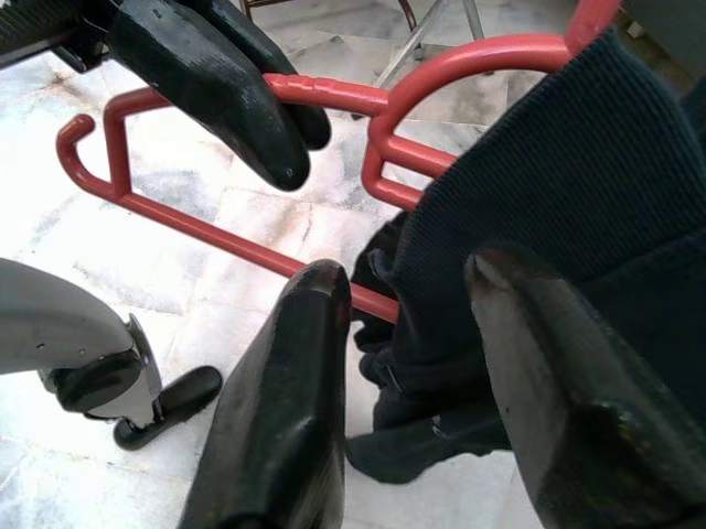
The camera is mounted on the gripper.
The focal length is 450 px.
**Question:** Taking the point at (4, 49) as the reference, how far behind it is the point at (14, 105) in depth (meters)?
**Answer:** 0.903

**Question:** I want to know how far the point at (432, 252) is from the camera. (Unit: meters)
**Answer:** 0.114

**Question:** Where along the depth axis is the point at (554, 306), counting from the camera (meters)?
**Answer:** 0.069

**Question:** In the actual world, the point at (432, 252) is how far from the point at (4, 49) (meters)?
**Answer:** 0.126

